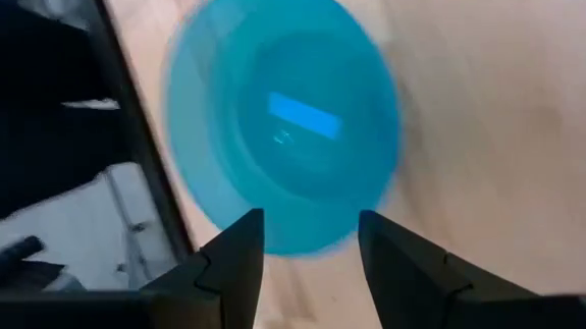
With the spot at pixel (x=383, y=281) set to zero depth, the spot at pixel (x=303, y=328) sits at 129 mm.
